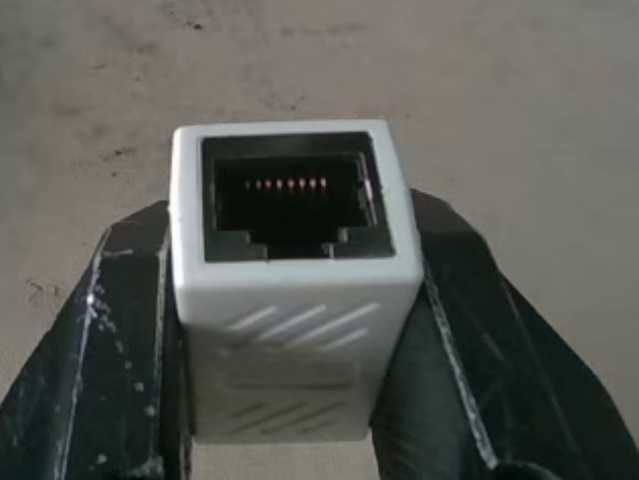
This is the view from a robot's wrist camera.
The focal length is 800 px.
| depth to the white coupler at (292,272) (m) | 0.071 |
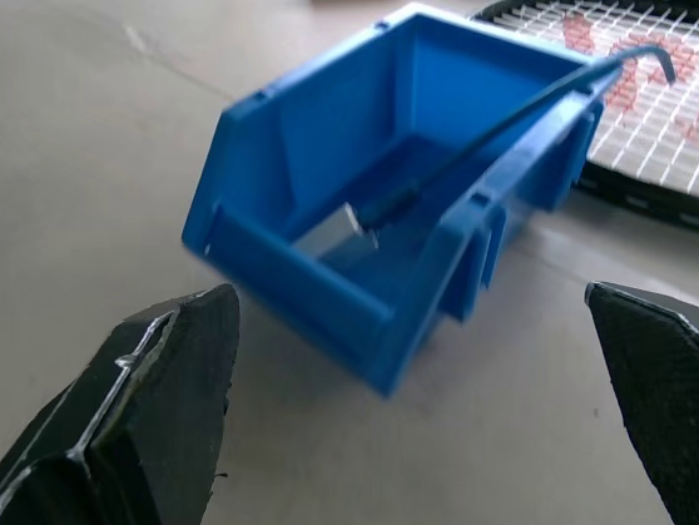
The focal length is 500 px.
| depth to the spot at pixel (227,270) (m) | 0.206 |
